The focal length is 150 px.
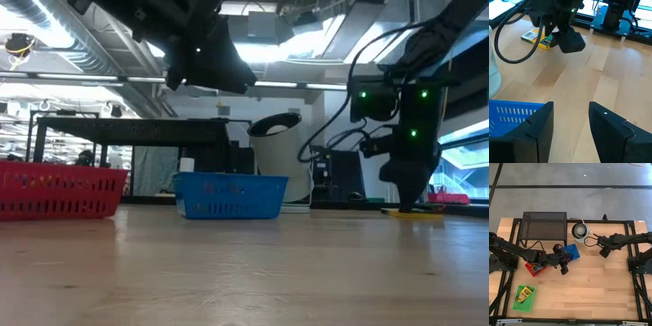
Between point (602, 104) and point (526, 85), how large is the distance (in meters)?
0.176

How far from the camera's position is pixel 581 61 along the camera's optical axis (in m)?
0.409

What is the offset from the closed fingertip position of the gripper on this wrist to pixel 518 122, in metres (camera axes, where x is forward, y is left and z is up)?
(0.149, 0.095, -0.054)

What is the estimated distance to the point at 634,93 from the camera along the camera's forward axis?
0.351 metres

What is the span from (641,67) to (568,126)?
270 mm

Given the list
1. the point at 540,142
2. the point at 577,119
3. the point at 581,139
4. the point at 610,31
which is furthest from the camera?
the point at 610,31

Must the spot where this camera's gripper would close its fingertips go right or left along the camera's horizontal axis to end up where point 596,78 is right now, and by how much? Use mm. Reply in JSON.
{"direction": "right", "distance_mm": 62}

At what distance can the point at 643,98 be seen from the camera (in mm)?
344

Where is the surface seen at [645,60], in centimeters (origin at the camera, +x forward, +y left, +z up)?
(44.3, -21.6, 6.1)

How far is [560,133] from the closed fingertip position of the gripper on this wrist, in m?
0.174

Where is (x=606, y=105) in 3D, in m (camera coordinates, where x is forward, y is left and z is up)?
(0.320, -0.076, -0.051)

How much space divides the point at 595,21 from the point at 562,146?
1.414 ft

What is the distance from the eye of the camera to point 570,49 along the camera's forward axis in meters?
0.325

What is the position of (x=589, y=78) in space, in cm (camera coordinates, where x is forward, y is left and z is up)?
(37.0, -4.6, 0.8)

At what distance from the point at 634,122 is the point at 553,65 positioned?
22.7 centimetres

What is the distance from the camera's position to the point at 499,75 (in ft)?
1.083

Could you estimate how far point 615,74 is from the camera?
387mm

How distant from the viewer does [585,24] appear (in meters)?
0.526

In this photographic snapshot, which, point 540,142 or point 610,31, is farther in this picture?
point 610,31

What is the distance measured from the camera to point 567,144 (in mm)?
254

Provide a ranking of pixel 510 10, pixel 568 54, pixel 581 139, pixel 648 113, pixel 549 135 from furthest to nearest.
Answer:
pixel 510 10 → pixel 568 54 → pixel 648 113 → pixel 581 139 → pixel 549 135

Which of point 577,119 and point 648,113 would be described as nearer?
point 577,119

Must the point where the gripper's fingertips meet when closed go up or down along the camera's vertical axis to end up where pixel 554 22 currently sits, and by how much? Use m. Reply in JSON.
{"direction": "up", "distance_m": 0.153}

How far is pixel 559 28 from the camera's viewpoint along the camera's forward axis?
1.128 feet

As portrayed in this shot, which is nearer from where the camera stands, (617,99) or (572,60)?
(617,99)

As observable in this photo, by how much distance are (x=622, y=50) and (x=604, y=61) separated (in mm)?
89
